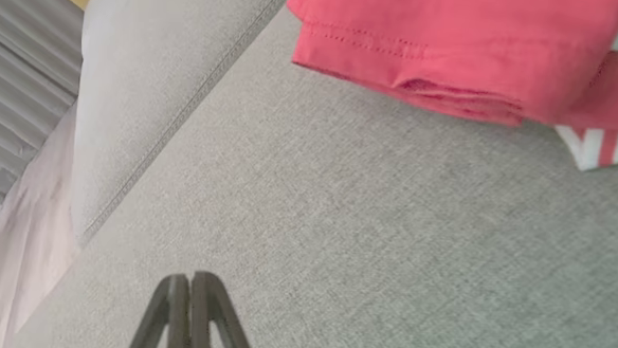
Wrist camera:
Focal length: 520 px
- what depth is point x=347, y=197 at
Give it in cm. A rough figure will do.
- 22 centimetres.
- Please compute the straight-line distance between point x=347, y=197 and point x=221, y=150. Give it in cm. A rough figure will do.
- 13 centimetres.
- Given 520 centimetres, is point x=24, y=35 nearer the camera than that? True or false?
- True.
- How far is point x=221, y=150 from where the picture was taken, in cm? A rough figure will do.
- 32 centimetres.
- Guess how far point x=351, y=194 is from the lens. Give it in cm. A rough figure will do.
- 22 centimetres.
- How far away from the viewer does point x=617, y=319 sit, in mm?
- 139 millimetres.
